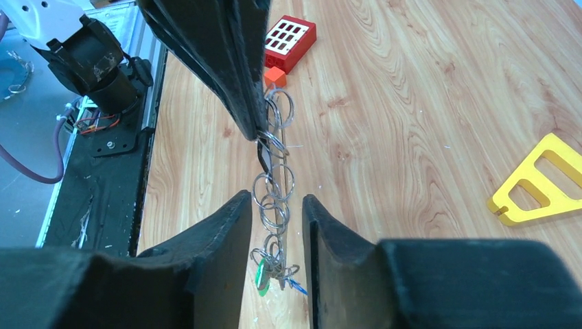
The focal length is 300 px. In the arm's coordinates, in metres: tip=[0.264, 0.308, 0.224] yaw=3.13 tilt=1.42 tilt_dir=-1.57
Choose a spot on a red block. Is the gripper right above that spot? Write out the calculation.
Red block: at (292, 39)
Spot straight below the gripper: (299, 274)
Offset right in the picture: about -0.003 m
Offset up in the picture: about 0.358 m
Picture right, in the arm's axes = (cos(yaw), sin(yaw)) = (cos(3.13), sin(3.13)) = (-1.000, 0.012)
Picture up, in the arm's axes = (-sin(yaw), cos(yaw)) = (-0.012, -1.000)
Move = offset right * picture right + offset up * picture up = -0.003 * (-1.000, 0.012) + 0.358 * (-0.012, -1.000) = (-0.001, -0.358) m
New position = tip + move = (0.264, 0.308) + (-0.001, -0.358) = (0.263, -0.050) m
Distance to move = sqrt((-0.001)^2 + (-0.358)^2) = 0.358 m
Lined up (within 0.02 m)? 0.358 >= 0.02, so no
